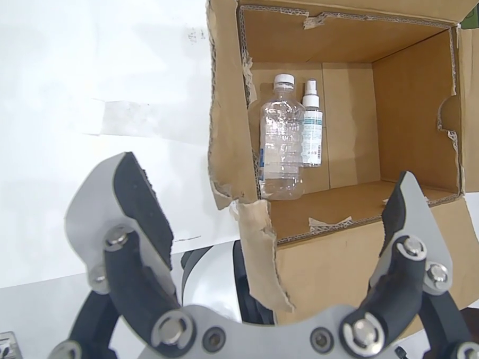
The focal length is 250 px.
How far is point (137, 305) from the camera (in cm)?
6.5
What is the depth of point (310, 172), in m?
0.436
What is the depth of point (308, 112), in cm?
38.7
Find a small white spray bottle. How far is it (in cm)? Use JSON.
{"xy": [311, 128], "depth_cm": 38.6}
